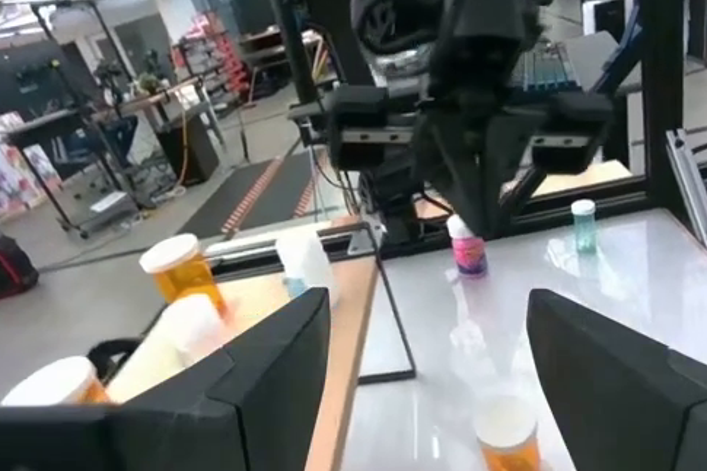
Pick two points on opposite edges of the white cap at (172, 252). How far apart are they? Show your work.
Actual span ≈ 4.6 cm
Opposite edges: (140, 265), (198, 242)
Apparent span = √((198 - 140)² + (265 - 242)²) = 62 px
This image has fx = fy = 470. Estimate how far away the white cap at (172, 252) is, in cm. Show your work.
Depth = focal length × actual span / apparent span = 470 × 4.6 / 62 = 34.9 cm
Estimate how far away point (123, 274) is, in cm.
292.6
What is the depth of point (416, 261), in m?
0.669
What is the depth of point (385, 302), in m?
0.600
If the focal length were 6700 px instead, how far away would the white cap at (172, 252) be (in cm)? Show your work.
Depth = focal length × actual span / apparent span = 6700 × 4.6 / 62 = 497.1 cm
